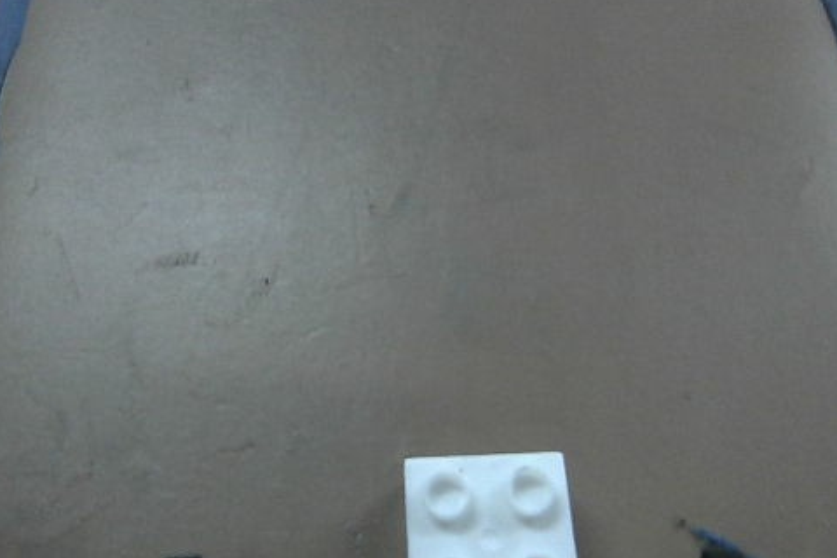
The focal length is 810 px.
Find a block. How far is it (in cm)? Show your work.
Pixel: (490, 525)
Endpoints: (409, 546), (573, 539)
Size in the image = sqrt((573 - 409)**2 + (546 - 539)**2) = 164 px
Physical size ~ 3.1 cm
Distance = focal length * physical size / size in the image = 810 * 3.1 / 164 = 15.3 cm
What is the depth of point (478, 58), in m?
0.23
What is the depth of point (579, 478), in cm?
17.6
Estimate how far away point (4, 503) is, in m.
0.18
